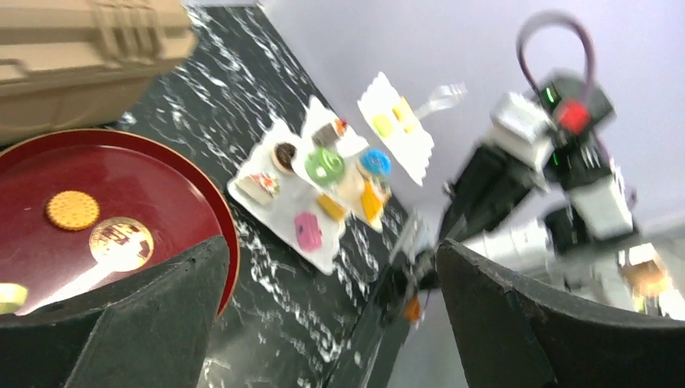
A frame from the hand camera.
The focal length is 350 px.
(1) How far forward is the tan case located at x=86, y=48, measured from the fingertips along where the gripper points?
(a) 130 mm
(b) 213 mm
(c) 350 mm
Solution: (b)
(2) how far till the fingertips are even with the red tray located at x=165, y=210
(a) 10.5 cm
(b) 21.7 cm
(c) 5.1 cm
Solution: (b)
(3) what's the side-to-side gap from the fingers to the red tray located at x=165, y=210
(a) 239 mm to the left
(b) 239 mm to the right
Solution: (a)
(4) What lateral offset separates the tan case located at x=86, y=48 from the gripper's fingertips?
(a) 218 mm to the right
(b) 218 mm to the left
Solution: (b)
